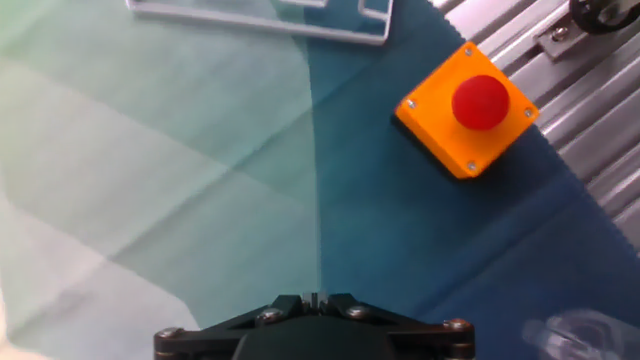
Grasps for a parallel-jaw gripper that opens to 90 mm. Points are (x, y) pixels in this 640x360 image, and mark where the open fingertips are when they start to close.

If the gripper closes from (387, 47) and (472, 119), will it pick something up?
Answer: No

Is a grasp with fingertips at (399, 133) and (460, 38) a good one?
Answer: Yes

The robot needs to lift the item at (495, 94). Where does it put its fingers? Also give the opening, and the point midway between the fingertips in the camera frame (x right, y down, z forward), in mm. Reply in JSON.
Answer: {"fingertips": [[423, 74], [505, 153]], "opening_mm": 90, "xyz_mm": [112, -49, 361]}

